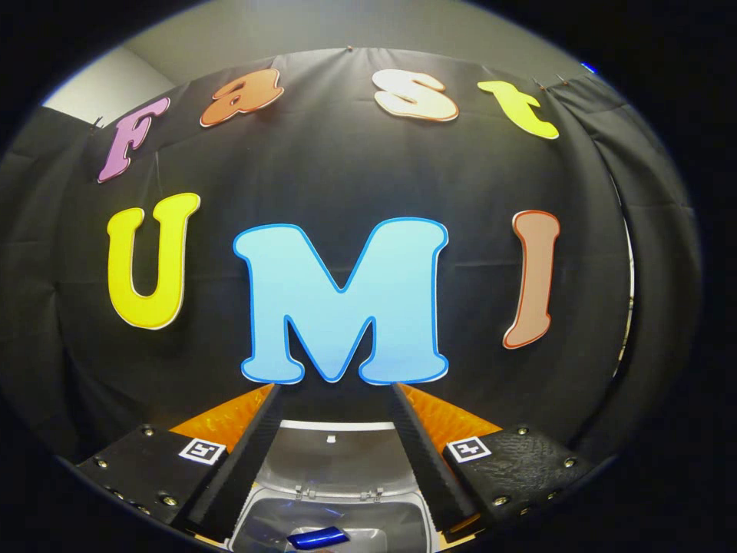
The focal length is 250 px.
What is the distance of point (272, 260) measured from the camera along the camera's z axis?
342 millimetres

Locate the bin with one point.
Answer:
[256, 533]

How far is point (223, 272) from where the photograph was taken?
0.348 m

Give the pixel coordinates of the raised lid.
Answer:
(332, 456)

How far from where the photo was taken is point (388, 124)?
364mm

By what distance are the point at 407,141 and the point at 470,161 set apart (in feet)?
0.390

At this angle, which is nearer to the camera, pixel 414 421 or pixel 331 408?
pixel 414 421

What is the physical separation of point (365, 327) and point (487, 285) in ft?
0.701

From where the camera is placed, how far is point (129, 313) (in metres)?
0.318

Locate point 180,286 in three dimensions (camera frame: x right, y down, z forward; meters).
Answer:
(-0.322, 0.016, 0.332)

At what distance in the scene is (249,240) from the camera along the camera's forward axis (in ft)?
1.125

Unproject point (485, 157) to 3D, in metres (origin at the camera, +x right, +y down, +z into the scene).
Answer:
(0.228, -0.250, 0.371)

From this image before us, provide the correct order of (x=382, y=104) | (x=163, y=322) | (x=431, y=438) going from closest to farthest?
(x=431, y=438)
(x=163, y=322)
(x=382, y=104)

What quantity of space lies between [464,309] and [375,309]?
14.8cm

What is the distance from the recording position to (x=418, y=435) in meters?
0.085

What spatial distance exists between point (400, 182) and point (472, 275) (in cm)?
20.0

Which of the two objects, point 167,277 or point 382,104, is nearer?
point 167,277

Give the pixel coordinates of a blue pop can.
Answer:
(318, 538)

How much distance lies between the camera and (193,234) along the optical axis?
1.126 ft

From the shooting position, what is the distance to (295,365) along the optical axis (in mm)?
344
